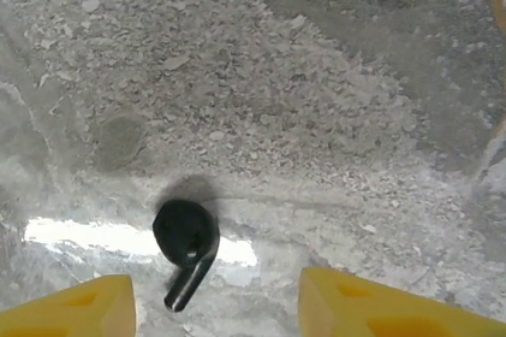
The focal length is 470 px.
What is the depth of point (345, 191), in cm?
12.1
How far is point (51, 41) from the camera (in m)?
0.108
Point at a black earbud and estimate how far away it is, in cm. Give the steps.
Location: (186, 229)
Endpoints: (166, 256), (218, 248)
Size in pixels = √((218 − 166)² + (256 − 248)²) = 53 px
Physical size ≈ 1.3 cm
Depth = focal length × physical size ÷ size in pixels = 470 × 1.3 ÷ 53 = 11.5 cm
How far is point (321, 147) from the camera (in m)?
0.117
